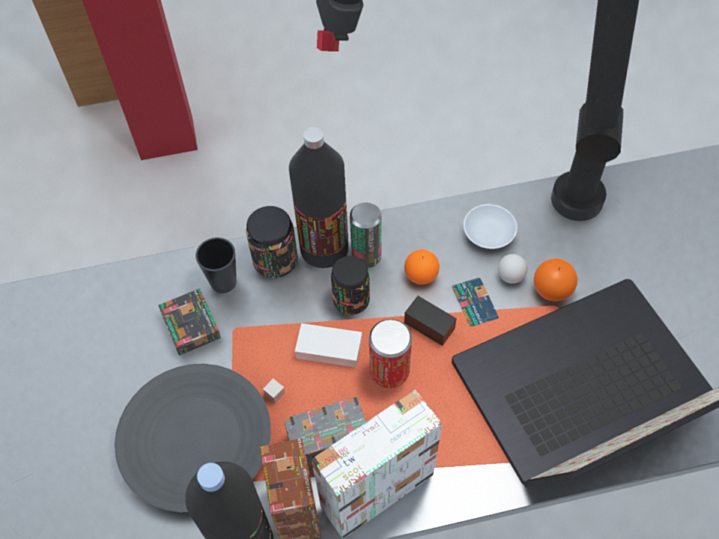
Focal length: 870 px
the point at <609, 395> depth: 4.6 ft
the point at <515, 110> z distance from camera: 9.4 ft
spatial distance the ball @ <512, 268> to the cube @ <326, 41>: 1.6 ft
